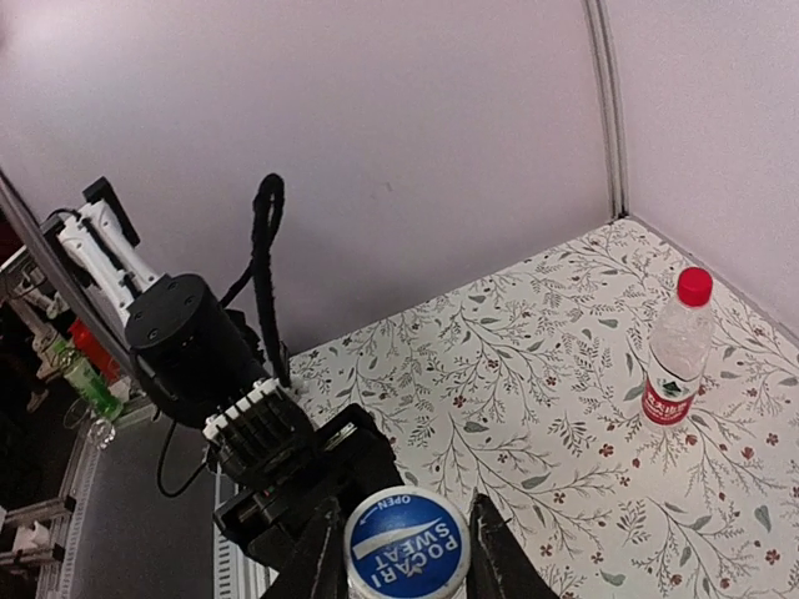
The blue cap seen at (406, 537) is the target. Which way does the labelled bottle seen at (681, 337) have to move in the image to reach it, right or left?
left

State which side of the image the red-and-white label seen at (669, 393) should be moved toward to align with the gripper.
left

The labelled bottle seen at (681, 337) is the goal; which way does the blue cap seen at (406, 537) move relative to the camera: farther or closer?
farther

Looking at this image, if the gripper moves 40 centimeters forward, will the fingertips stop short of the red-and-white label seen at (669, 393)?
nope

